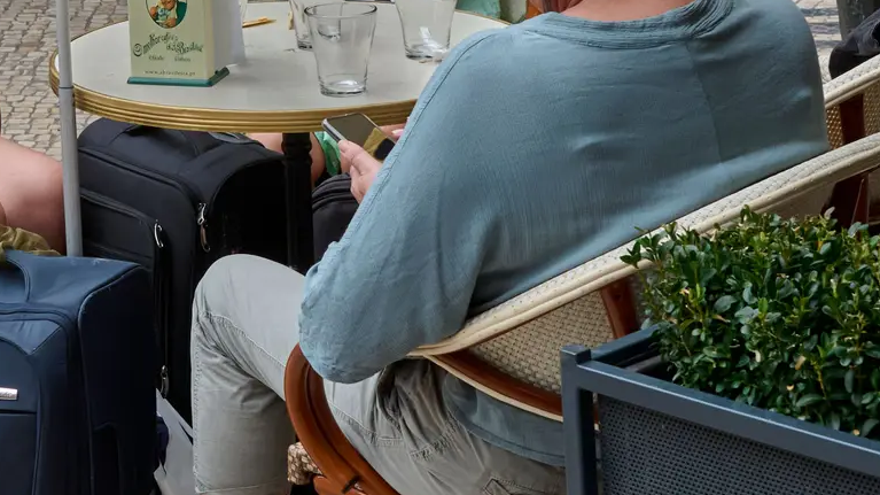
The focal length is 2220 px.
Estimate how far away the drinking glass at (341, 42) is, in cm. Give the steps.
Opposite edges: (340, 2), (340, 95)
Real size ≈ 14.6 cm
Size in the image = 95 − 2 = 93 px
Distance from the camera = focal length × real size / size in the image = 2220 × 14.6 / 93 = 348.5 cm
